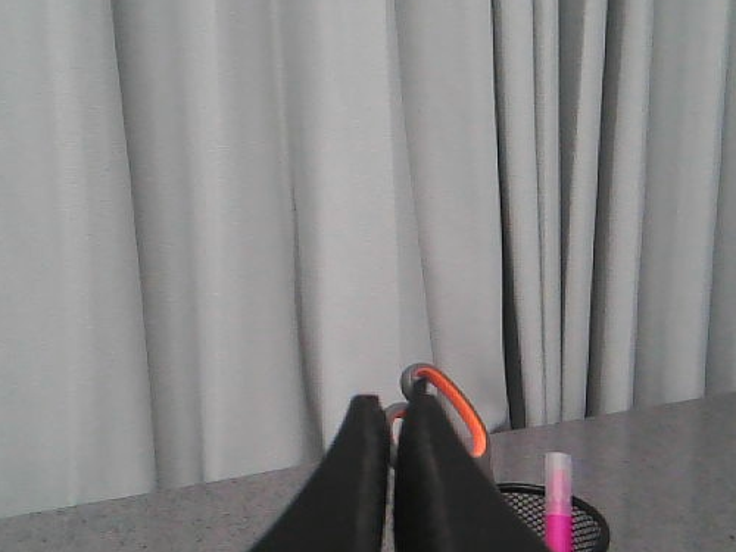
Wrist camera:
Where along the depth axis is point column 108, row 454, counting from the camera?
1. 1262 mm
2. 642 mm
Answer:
2.
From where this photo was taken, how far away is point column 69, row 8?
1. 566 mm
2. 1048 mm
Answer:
1.
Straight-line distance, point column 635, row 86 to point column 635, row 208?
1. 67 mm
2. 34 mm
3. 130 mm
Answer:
3.
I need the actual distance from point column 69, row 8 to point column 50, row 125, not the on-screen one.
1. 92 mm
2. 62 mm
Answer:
1.
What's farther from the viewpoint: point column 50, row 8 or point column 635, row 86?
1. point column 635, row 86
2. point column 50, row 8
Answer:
1.
